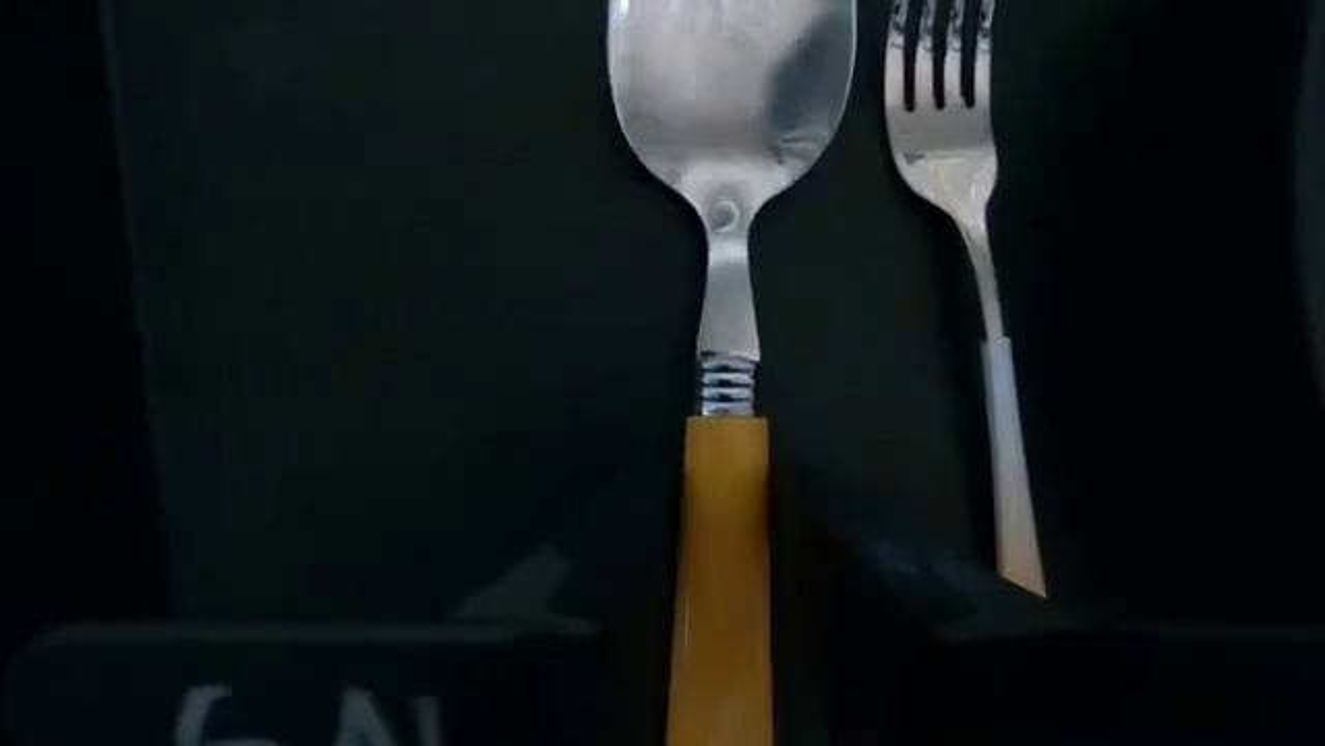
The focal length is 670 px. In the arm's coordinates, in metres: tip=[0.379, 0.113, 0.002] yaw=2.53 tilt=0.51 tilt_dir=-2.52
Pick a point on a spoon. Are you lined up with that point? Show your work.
Spoon: pixel (729, 125)
Where the gripper would land: (729, 497)
Offset right in the image ≈ 0.000 m
Offset up in the image ≈ 0.062 m
Image right, in the arm's axes = (cos(yaw), sin(yaw)) = (cos(2.53), sin(2.53)) = (-0.819, 0.574)
Image up, in the arm's axes = (-sin(yaw), cos(yaw)) = (-0.574, -0.819)
Move = offset right × image right + offset up × image up = 0.000 × (-0.819, 0.574) + 0.062 × (-0.574, -0.819) = (-0.036, -0.051) m
New position = tip + move = (0.379, 0.113) + (-0.036, -0.051) = (0.343, 0.062) m
Distance to move = √((-0.036)² + (-0.051)²) = 0.062 m
Lined up (within 0.02 m)? 0.062 ≥ 0.02, so no
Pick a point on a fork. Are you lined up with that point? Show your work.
Fork: pixel (974, 247)
Where the gripper would land: (729, 497)
Offset right in the image ≈ 0.046 m
Offset up in the image ≈ 0.043 m
Image right, in the arm's axes = (cos(yaw), sin(yaw)) = (cos(2.53), sin(2.53)) = (-0.819, 0.574)
Image up, in the arm's axes = (-sin(yaw), cos(yaw)) = (-0.574, -0.819)
Move = offset right × image right + offset up × image up = 0.046 × (-0.819, 0.574) + 0.043 × (-0.574, -0.819) = (-0.062, -0.009) m
New position = tip + move = (0.379, 0.113) + (-0.062, -0.009) = (0.317, 0.104) m
Distance to move = √((-0.062)² + (-0.009)²) = 0.063 m
Lined up (within 0.02 m)? 0.063 ≥ 0.02, so no
